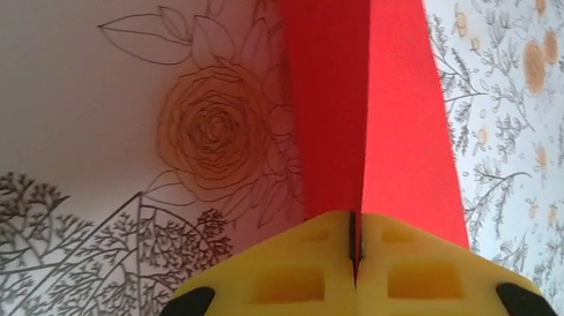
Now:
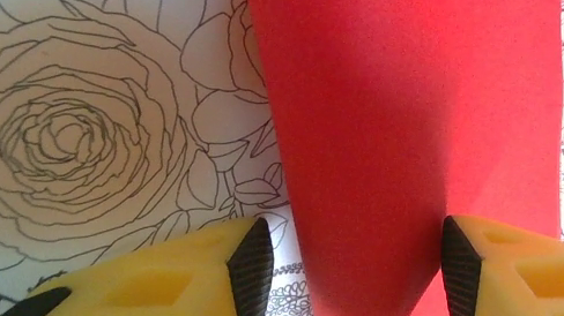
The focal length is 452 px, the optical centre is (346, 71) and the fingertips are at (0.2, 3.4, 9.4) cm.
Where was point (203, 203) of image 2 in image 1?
[273, 170]
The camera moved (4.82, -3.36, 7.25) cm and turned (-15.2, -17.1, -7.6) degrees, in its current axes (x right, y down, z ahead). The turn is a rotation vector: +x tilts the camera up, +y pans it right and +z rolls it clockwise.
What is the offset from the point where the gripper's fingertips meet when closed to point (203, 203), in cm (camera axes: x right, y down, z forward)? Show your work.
Match in image 1: (273, 170)
Lens distortion: small
Without the rotation = (273, 170) rotated by (15.2, 17.1, 7.6) degrees = (405, 47)
Shift in x = 405 − 203 = 202 px
Pixels from centre = 405 − 346 = 59 px
Depth = (focal length × move right − pixels from centre × move ahead) ÷ shift = (452 × 4.82 − 59 × 7.25) ÷ 202 = (2178.64 − 427.75) ÷ 202 = 1750.89 ÷ 202 = 8.7 cm
Right of the camera = (x − centre x) × depth ÷ focal length = (203 − 346) × 8.7 ÷ 452 = -2.8 cm
Down from the camera = (y − centre y) × depth ÷ focal length = (203 − 71) × 8.7 ÷ 452 = 2.5 cm
From the fingertips = (right, down, depth) − fingertips = (-2.8, 2.5, 8.7) − (0.2, 3.4, 9.4) = (-3.0, -0.9, -0.7) cm
If I closed now, would that point be between the fingertips? maybe
